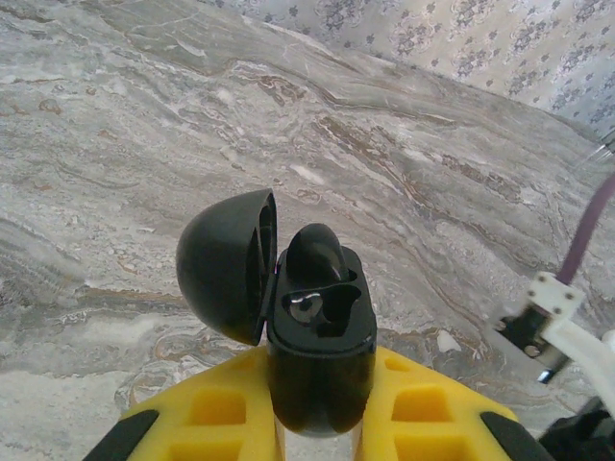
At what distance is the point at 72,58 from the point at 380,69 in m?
0.366

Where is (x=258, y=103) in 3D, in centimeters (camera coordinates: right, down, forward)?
(-4.6, -12.3, 36.3)

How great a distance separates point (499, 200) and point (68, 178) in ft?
1.414

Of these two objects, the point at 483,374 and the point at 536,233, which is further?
the point at 536,233

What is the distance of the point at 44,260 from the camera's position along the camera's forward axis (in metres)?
0.207

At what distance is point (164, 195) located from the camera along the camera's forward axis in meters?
0.263

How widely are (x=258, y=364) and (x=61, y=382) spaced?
0.510 feet

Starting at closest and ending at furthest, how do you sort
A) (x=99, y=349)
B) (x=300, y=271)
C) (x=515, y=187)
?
(x=300, y=271) < (x=99, y=349) < (x=515, y=187)

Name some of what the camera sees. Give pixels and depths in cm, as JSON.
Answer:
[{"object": "black charging case", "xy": [320, 360], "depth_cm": 5.9}]

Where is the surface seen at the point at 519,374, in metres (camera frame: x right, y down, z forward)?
(0.172, 0.116, 0.301)

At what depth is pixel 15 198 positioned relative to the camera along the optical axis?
0.723 ft

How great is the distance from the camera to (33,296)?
0.195m

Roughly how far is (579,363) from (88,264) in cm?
25.8

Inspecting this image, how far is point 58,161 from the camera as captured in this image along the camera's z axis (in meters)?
0.245

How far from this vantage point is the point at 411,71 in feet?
1.801

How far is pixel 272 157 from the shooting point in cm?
32.9

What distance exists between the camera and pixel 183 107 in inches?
12.59

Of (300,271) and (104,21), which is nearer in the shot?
(300,271)
